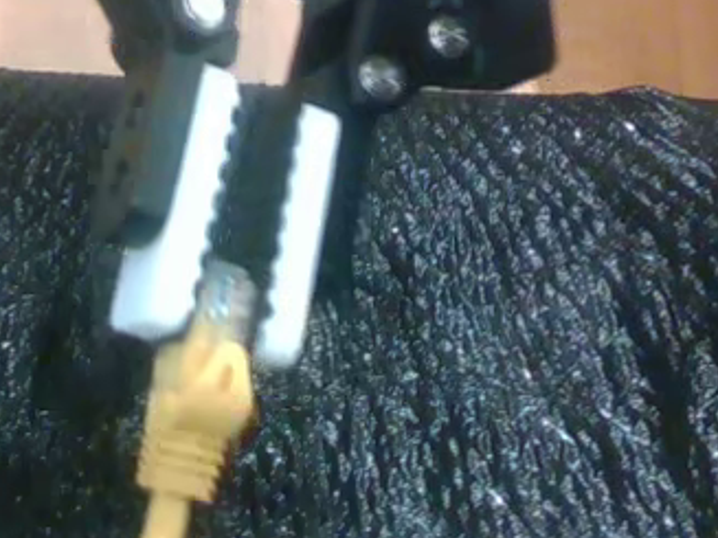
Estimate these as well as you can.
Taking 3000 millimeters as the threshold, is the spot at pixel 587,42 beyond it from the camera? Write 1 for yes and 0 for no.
0
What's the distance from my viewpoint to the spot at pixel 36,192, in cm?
49.5 centimeters
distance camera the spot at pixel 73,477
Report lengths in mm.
468 millimeters
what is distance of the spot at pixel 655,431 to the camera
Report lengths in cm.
51.9 centimeters
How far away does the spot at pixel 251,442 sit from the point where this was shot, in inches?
19.2 inches
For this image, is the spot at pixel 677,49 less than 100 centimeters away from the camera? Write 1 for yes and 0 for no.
0
